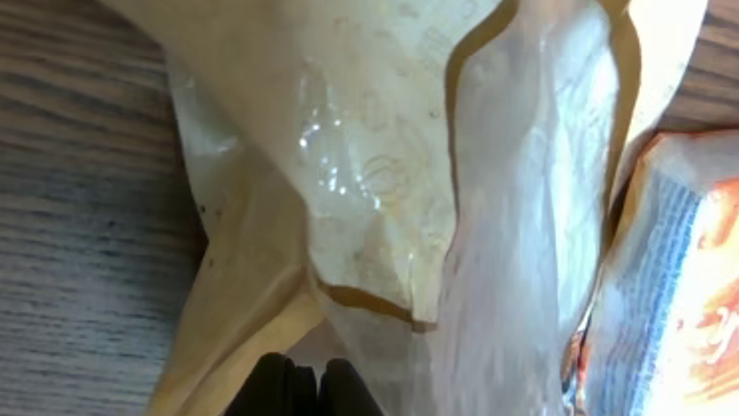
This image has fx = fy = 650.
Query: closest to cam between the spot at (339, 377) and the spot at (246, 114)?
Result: spot at (339, 377)
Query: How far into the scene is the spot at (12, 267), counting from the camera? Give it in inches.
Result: 5.3
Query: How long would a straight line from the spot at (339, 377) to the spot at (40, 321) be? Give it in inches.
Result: 3.6
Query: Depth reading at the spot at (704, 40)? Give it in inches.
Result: 5.5
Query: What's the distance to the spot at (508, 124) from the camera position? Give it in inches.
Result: 5.3
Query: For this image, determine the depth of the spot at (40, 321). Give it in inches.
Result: 5.6
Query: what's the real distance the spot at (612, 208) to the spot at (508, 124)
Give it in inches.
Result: 1.4
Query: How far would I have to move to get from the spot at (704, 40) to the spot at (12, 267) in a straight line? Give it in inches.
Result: 6.1
